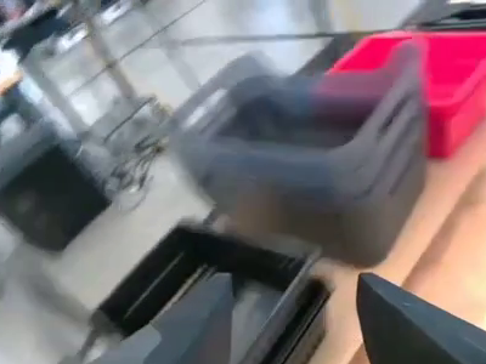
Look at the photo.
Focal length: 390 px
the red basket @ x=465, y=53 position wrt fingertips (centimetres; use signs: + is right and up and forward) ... (19.4, 8.1, 32.5)
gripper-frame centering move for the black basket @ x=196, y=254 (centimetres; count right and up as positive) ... (-7.2, -10.2)
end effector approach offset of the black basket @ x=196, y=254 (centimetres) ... 24.7
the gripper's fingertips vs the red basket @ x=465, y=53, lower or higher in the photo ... lower
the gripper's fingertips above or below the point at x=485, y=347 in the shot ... above
